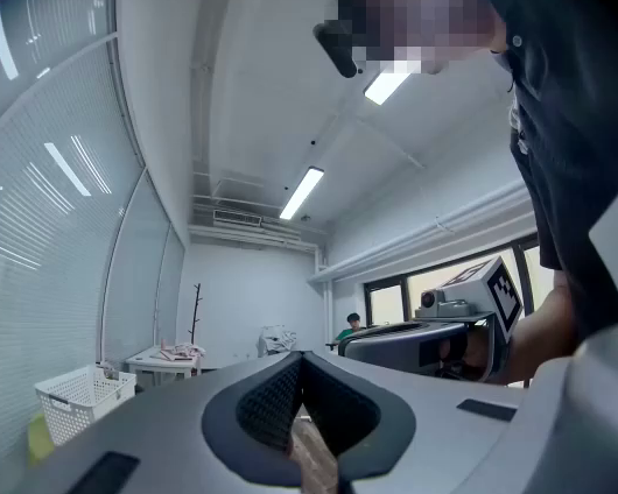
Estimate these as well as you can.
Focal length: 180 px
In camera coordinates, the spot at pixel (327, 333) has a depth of 3.41 metres.
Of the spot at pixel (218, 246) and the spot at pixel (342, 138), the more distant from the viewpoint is the spot at pixel (218, 246).
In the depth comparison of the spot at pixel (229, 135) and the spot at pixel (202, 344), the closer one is the spot at pixel (229, 135).
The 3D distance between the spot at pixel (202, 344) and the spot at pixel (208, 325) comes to 0.36 metres.
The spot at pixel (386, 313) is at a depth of 2.74 metres.
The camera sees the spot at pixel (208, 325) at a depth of 2.74 metres.
